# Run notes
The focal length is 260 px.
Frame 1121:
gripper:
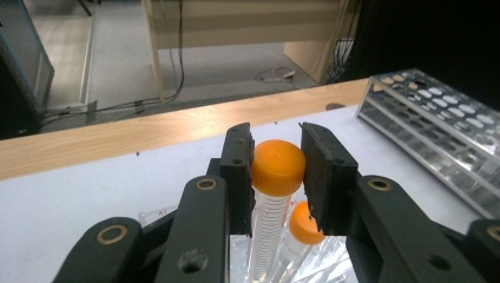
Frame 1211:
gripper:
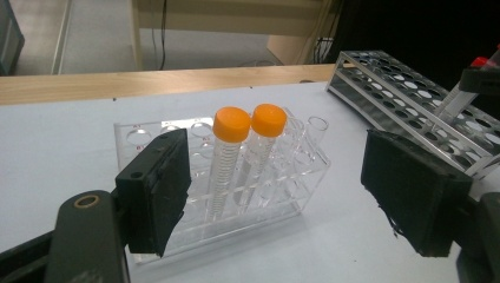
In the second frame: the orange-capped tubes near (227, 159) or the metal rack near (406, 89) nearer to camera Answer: The orange-capped tubes, by the look of it.
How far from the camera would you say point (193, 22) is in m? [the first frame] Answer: Around 1.336 m.
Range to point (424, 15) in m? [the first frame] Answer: 1.095 m or so.
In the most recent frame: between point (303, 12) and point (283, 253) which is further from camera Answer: Looks like point (303, 12).
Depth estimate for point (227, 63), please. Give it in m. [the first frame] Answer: 2.084 m or so.
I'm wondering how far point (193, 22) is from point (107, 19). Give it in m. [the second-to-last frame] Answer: Straight line: 1.862 m.
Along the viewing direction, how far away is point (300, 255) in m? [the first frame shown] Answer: It's about 0.150 m away.
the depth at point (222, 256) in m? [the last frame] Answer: That's 0.207 m.
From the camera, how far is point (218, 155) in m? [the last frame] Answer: I'd say 0.156 m.
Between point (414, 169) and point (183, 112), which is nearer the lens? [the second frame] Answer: Point (414, 169) is in front.
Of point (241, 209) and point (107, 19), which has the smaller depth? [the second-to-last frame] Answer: Pretty sure it's point (241, 209).
